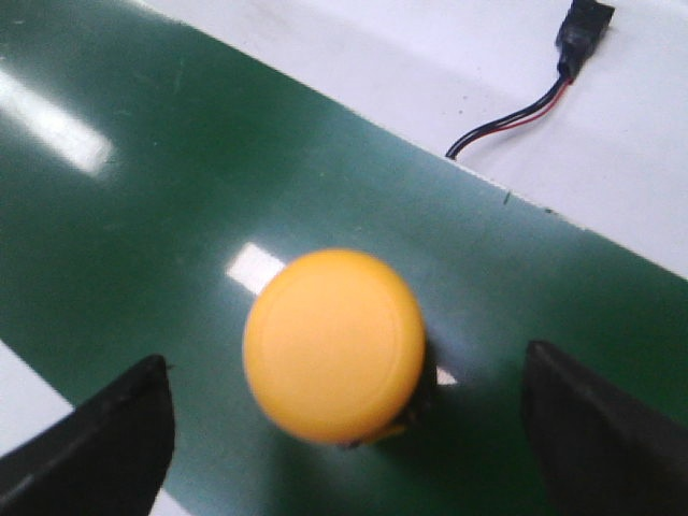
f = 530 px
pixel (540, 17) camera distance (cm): 28
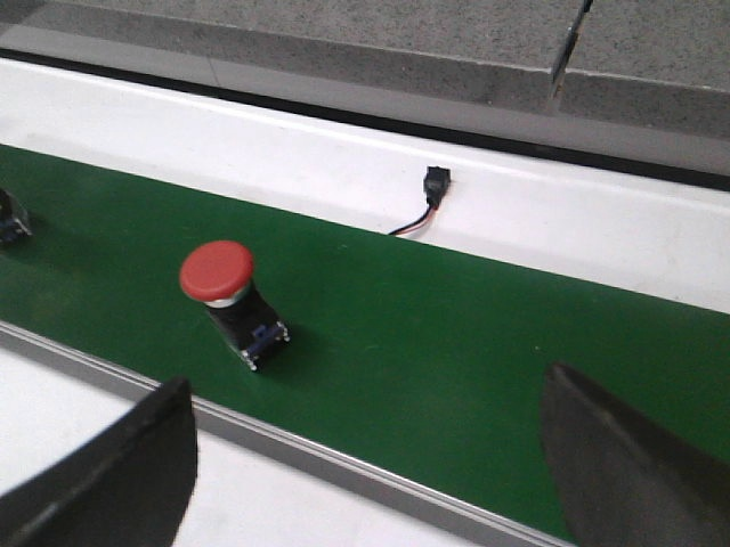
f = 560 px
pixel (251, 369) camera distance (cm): 33
